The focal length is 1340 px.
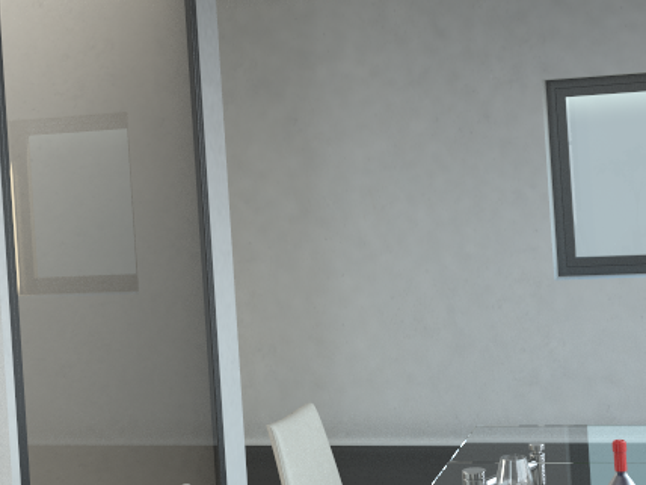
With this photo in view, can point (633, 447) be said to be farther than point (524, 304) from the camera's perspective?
No

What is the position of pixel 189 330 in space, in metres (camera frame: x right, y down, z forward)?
(-0.55, 0.36, 5.56)

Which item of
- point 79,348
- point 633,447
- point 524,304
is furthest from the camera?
point 524,304

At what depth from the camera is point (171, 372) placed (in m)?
5.36

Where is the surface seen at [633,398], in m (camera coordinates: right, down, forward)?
(1.67, 0.83, 7.31)

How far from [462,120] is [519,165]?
405mm

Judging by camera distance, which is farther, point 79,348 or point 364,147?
point 364,147

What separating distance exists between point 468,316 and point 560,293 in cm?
53

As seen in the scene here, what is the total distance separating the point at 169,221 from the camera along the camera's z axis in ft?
17.7

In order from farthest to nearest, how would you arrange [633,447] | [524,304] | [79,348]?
1. [524,304]
2. [79,348]
3. [633,447]

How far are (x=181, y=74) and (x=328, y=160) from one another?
86.4 inches

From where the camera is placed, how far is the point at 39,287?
171 inches

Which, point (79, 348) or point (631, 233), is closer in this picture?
point (79, 348)

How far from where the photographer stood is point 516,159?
7362 mm

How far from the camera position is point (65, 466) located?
4482mm

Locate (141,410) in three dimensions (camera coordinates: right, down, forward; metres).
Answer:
(-0.68, 0.62, 5.07)

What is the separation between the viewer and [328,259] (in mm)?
7714

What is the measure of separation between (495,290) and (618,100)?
1.25 meters

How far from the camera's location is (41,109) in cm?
439

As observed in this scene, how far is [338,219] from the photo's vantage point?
7678 millimetres

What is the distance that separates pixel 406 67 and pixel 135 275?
292 centimetres

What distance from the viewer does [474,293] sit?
7.49 metres

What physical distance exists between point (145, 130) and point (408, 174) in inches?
103
